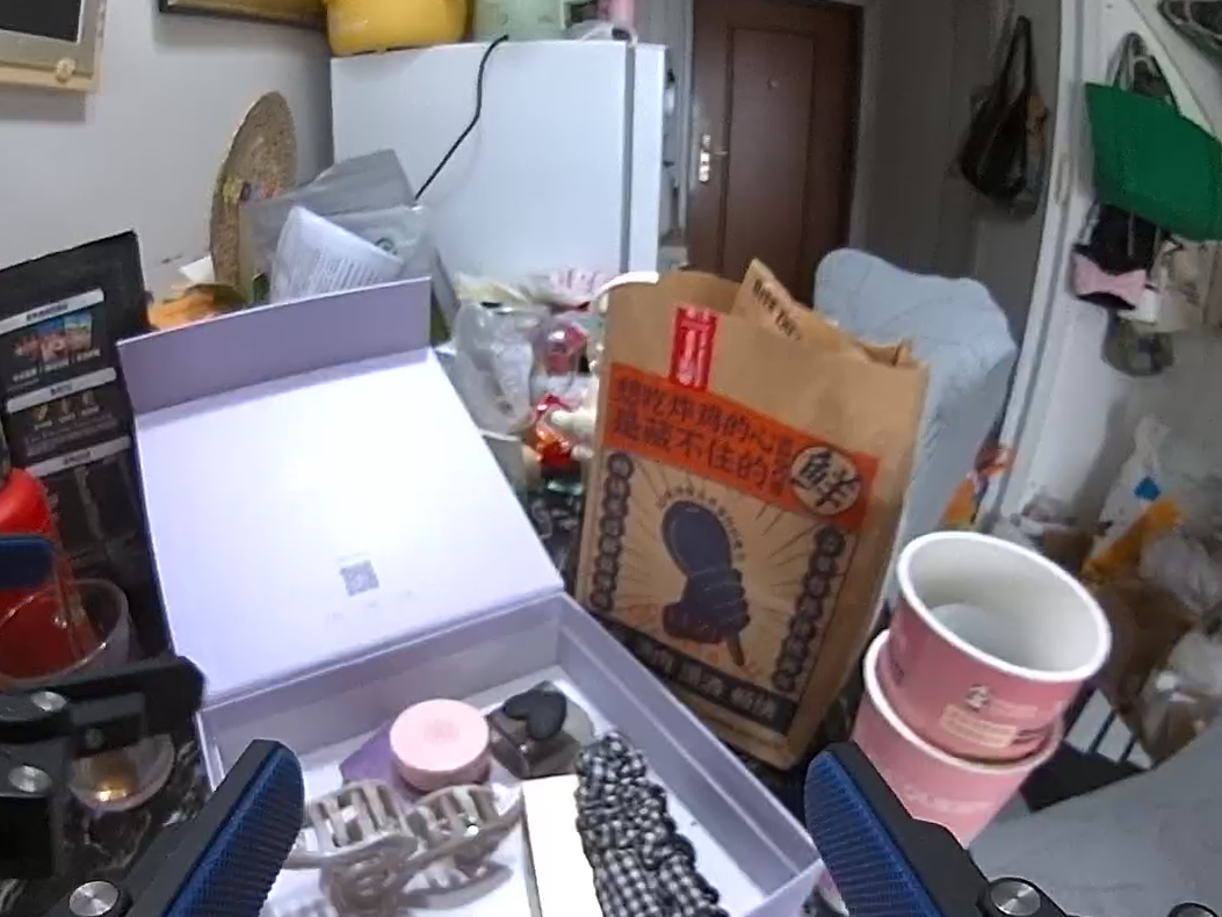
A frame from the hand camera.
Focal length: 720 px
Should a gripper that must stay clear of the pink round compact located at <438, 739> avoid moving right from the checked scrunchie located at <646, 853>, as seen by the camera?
no
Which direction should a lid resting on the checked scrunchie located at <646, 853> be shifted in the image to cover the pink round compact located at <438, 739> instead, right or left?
left
